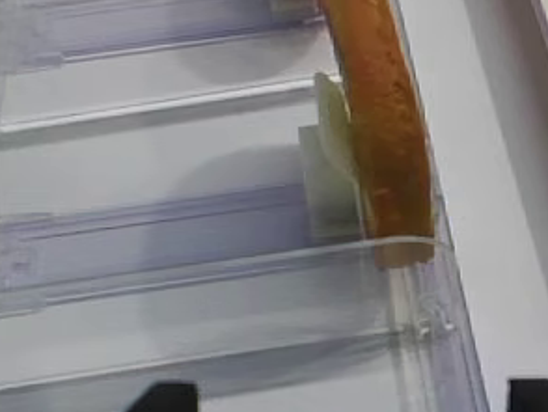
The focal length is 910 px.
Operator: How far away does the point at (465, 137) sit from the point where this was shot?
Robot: Roughly 0.356 metres.
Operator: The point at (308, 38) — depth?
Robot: Looks like 0.401 metres.
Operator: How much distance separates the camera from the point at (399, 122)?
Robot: The depth is 0.251 metres.
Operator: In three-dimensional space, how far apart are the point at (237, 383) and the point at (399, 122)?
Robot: ~0.112 metres
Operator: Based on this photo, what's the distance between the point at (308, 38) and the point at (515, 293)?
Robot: roughly 0.153 metres
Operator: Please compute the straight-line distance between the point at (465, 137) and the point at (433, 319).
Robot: Looks like 0.083 metres.
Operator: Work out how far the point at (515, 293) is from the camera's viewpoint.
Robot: About 0.313 metres from the camera.
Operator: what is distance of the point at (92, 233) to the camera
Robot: Maybe 0.355 metres.
